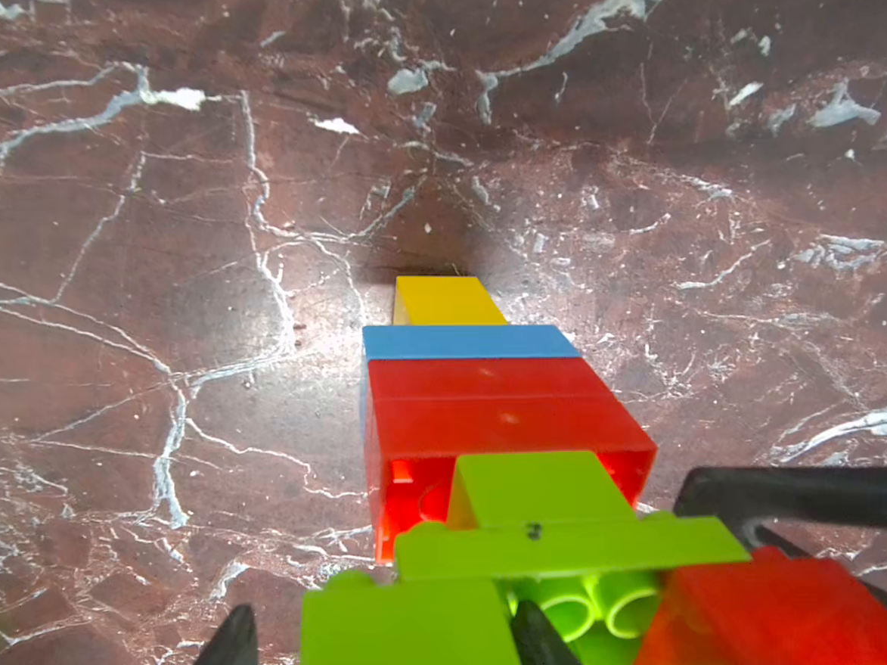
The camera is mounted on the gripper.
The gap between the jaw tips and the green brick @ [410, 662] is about 2.0 cm.
